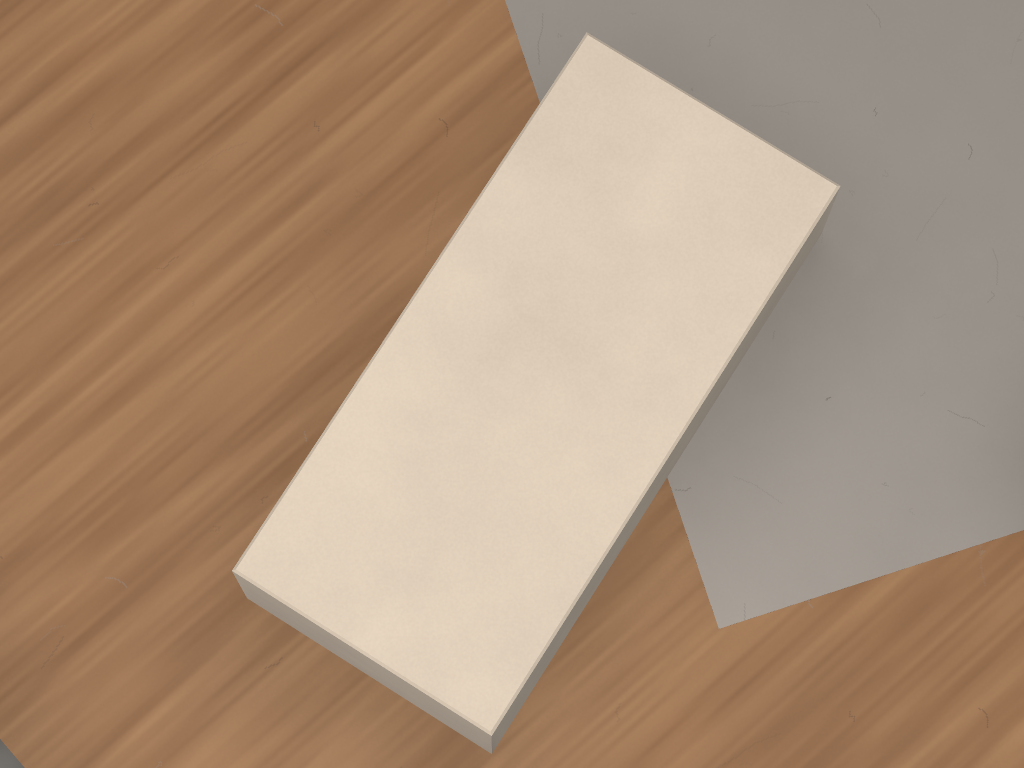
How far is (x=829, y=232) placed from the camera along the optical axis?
90.3 cm

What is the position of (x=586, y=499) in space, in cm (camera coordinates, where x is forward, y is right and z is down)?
(83.3, 2.0, 3.1)

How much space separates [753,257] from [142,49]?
19.6cm

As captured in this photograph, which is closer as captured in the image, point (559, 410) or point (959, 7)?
point (559, 410)

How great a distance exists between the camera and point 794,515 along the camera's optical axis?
2.908 feet

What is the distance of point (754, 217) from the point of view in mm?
849

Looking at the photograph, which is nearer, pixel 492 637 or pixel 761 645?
pixel 492 637

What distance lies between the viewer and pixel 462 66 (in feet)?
2.996

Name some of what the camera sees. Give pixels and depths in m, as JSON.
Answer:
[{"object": "box", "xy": [536, 391], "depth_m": 0.838}]

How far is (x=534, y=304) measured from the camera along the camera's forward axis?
843 mm

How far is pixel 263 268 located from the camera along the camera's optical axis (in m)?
0.901

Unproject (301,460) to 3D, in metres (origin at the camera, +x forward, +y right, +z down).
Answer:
(0.889, -0.060, 0.022)

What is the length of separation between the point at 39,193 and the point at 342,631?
171 mm

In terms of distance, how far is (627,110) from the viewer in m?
0.855

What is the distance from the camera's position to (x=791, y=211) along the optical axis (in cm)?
84.9

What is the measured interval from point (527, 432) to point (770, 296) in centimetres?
7.5

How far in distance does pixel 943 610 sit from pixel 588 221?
15.1 centimetres

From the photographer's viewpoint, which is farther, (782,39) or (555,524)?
(782,39)
